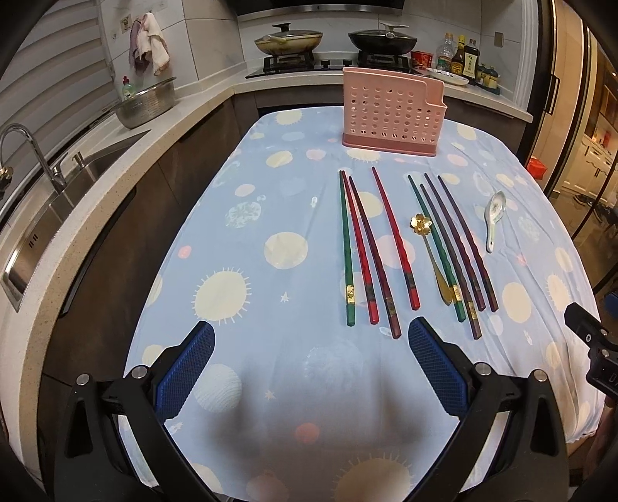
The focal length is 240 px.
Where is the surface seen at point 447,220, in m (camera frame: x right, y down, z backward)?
(0.184, -0.040, -0.278)

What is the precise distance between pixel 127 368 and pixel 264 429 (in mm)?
168

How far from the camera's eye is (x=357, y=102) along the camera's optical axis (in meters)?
0.340

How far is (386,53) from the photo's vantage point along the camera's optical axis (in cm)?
75.4

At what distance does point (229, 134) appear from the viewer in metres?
0.803

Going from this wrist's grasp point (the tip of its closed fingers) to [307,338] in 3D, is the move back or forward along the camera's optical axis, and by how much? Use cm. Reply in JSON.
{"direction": "forward", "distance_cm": 7.1}

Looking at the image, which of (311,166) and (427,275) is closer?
(427,275)

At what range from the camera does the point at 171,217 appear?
53.3 cm

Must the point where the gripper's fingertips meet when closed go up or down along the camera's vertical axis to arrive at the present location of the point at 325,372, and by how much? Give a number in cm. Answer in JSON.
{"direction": "down", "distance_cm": 6.7}

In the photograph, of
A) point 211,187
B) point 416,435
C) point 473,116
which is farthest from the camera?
point 473,116

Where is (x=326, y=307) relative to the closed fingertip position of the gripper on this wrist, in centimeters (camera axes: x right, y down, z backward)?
(1.6, 1.9, -8.9)

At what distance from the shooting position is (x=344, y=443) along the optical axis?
0.460 ft

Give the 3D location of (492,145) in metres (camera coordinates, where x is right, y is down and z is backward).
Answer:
(0.475, -0.274, -0.435)

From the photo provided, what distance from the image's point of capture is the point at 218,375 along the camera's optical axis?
0.595 ft

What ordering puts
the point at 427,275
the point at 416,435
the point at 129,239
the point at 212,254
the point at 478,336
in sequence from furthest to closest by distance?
the point at 129,239 → the point at 212,254 → the point at 427,275 → the point at 478,336 → the point at 416,435

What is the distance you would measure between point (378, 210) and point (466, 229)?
12.4 cm

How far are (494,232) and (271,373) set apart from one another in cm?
33.3

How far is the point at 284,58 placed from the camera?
84.1 cm

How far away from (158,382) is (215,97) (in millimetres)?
834

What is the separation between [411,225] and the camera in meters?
0.274

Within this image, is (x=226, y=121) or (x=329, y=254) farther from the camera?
(x=226, y=121)

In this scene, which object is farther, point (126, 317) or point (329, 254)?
point (126, 317)

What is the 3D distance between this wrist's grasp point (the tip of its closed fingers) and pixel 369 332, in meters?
0.096

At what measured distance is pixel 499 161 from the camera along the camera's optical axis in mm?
389

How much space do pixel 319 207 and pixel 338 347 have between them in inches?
7.05

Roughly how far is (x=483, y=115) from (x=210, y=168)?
3.611ft

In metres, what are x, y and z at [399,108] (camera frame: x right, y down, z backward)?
(0.153, -0.241, -0.329)
